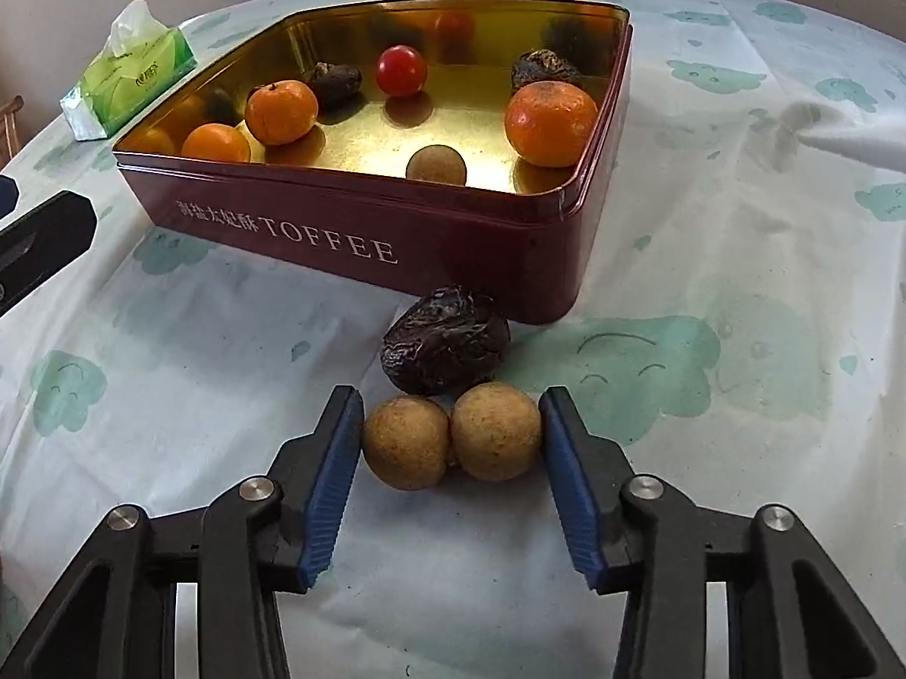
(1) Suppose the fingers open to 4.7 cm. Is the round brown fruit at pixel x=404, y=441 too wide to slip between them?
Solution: No
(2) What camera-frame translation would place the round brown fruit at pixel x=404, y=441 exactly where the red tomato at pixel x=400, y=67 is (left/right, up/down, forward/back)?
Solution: Left 1.8 cm, up 15.7 cm, forward 14.0 cm
